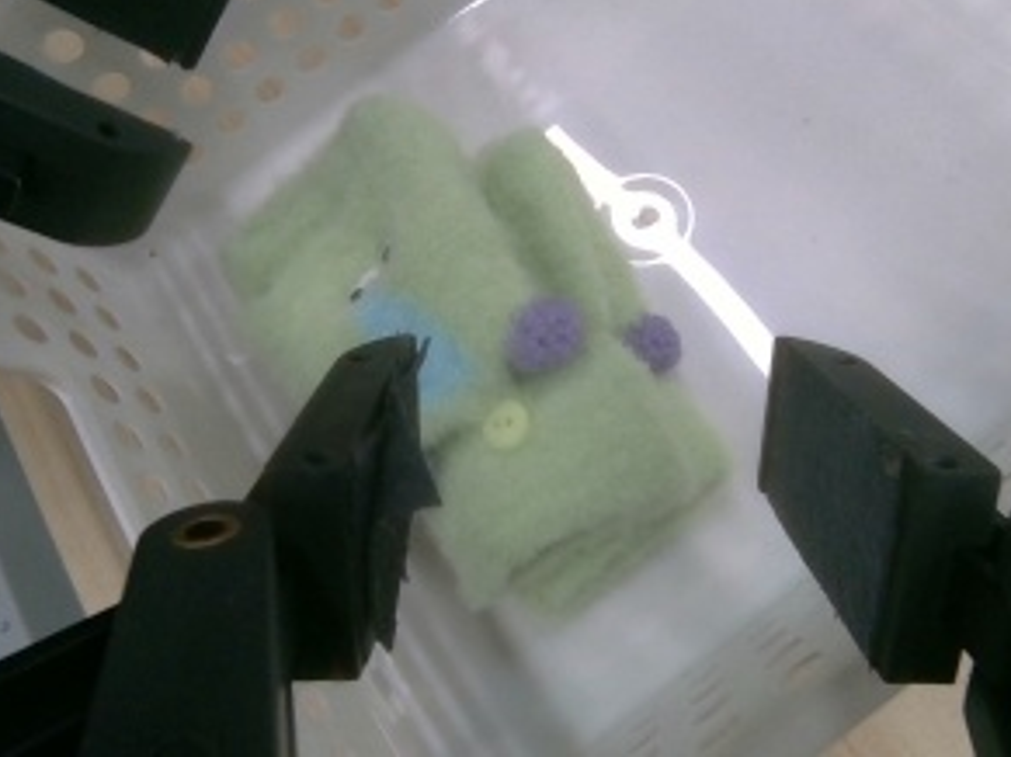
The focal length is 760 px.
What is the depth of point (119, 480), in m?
0.164
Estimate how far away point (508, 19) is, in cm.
23.9
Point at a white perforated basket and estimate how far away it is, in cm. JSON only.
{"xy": [932, 109], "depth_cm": 20.3}
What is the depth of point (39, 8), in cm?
17.3
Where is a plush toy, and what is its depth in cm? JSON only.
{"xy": [436, 244], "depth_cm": 16.0}
